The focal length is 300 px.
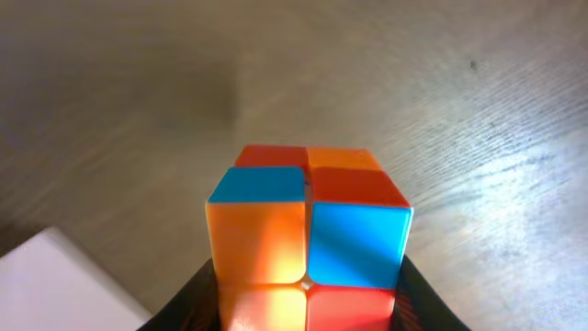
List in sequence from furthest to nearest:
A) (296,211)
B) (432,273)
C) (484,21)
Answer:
(432,273) → (484,21) → (296,211)

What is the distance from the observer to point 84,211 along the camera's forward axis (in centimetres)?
21.9

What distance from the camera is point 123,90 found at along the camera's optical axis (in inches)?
7.47

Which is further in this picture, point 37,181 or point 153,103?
point 37,181

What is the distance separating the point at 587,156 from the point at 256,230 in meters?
0.241

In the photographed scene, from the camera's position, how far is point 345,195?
0.236 ft

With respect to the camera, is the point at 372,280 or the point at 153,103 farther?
the point at 153,103

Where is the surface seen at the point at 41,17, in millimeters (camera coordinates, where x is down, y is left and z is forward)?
(-88, 150, 177)

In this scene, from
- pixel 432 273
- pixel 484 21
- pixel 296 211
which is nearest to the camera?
pixel 296 211

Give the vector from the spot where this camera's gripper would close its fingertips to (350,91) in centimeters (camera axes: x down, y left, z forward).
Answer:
(-8.0, -3.7, 9.1)

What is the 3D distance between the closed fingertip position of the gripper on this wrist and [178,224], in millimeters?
151

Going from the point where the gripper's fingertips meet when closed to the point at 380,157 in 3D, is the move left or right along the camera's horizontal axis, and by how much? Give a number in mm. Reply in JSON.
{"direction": "right", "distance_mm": 60}

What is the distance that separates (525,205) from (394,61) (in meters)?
0.140

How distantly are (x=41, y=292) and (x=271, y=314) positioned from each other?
0.654ft

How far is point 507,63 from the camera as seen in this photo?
0.178m

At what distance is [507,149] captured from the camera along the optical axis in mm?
195

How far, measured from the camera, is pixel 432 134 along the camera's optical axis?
0.194m

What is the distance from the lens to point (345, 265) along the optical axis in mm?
72

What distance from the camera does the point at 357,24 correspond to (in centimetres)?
17.4

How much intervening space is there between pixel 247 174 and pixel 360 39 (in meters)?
0.133

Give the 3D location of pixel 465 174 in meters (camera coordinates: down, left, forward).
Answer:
(0.007, -0.119, 0.202)

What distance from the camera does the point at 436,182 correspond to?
0.671 feet

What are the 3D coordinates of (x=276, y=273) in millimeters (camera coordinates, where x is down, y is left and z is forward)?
(27, 4, 73)

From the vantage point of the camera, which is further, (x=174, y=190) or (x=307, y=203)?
(x=174, y=190)

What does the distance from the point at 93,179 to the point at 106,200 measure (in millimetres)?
18

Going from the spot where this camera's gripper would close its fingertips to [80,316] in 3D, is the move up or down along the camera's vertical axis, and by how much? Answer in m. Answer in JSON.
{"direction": "down", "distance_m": 0.069}

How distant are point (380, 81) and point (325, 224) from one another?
0.140 metres
